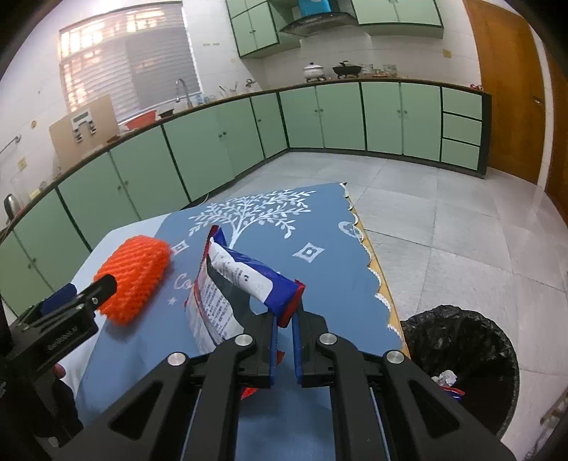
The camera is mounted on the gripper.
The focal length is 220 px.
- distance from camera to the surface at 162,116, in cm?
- Depth: 125.4 cm.
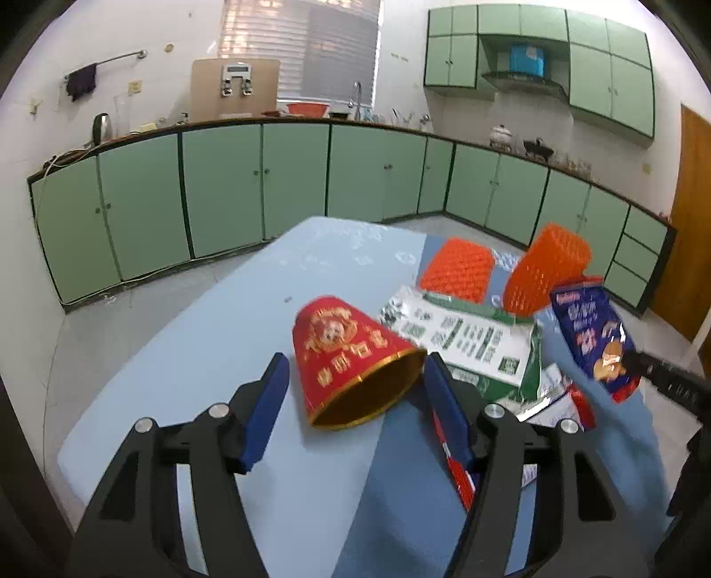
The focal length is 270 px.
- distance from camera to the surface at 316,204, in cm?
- Depth: 165.5 cm.
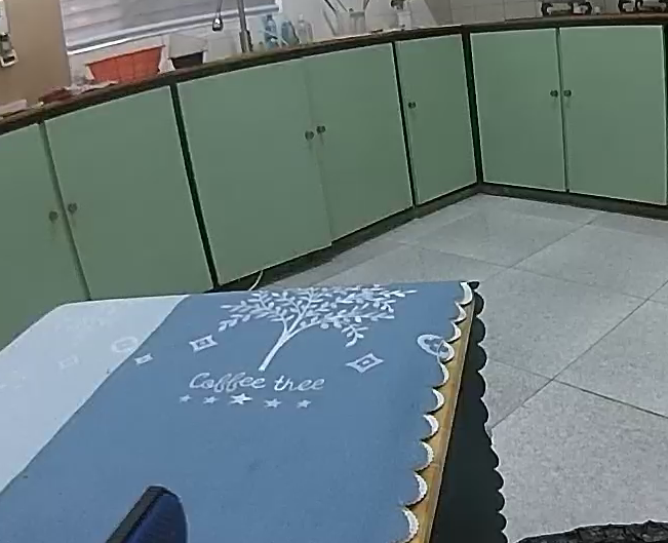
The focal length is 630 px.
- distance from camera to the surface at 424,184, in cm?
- Depth: 263.1 cm.
